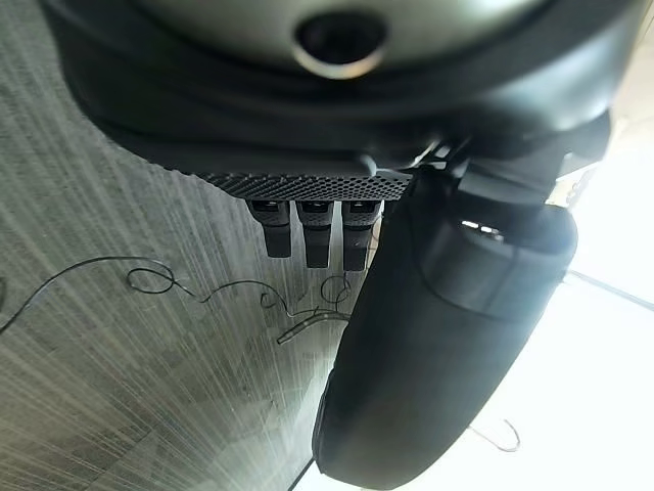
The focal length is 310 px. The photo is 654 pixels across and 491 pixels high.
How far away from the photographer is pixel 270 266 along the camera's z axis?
49.69 inches

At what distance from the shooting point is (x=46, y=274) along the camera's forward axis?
0.65 metres

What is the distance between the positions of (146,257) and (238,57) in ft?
2.99

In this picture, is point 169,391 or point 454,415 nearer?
point 454,415

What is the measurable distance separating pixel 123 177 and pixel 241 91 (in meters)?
0.82

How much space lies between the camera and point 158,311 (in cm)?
89.9

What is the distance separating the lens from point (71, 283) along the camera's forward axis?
69.1 cm

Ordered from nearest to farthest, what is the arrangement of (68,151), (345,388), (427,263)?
(427,263), (345,388), (68,151)

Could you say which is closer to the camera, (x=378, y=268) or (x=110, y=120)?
(x=110, y=120)

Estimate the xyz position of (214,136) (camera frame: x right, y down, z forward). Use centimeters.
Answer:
(-2.3, -2.2, 5.5)

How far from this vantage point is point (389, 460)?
9.8cm

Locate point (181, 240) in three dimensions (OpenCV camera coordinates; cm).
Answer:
(-45.4, -5.0, 87.7)

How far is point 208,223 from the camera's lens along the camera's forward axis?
36.71 inches

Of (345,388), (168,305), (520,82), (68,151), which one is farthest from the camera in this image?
(168,305)

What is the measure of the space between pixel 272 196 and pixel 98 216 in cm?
77.3

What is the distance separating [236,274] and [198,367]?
36.4 centimetres

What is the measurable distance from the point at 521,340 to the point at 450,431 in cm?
3.4

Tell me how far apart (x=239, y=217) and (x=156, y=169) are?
0.31m

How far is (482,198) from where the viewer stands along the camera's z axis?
60mm

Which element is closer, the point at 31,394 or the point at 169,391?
the point at 31,394

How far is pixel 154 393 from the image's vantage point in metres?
1.00

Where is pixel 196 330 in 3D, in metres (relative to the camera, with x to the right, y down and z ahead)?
(-0.493, 0.245, 1.054)

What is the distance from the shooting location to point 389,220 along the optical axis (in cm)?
7.7
